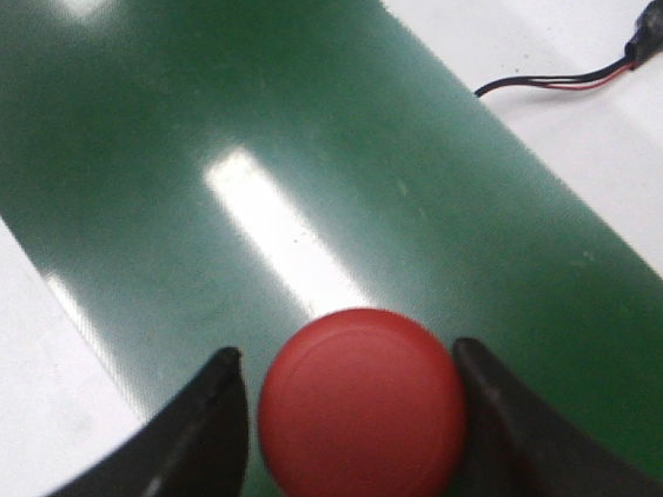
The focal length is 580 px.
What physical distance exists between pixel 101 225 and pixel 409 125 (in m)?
0.11

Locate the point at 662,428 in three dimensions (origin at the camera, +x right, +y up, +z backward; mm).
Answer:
(94, -51, -166)

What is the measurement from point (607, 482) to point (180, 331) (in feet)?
0.47

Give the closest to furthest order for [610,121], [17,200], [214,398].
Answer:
[214,398] → [17,200] → [610,121]

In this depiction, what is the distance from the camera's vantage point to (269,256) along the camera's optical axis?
0.618ft

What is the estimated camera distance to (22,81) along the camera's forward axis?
212 mm

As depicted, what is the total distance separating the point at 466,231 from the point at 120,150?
0.396ft

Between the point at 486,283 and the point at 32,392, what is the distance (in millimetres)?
201

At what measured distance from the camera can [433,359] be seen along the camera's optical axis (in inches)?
4.13

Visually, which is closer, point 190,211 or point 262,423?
point 262,423

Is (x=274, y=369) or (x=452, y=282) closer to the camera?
(x=274, y=369)

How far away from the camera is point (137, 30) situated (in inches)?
8.31

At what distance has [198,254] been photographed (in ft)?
0.63

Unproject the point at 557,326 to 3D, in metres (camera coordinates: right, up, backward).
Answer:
(0.068, -0.023, -0.174)

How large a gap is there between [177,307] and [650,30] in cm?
23.5

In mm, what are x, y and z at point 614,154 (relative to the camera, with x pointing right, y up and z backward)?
(126, 42, -256)

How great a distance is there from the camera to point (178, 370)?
0.18 meters

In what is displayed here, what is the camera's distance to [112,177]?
200mm

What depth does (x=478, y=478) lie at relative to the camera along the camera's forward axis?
0.09 meters

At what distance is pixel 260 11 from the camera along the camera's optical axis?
207mm

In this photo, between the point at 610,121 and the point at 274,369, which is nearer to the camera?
the point at 274,369

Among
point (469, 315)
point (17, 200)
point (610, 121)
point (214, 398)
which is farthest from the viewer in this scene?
point (610, 121)

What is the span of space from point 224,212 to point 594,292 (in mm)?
119
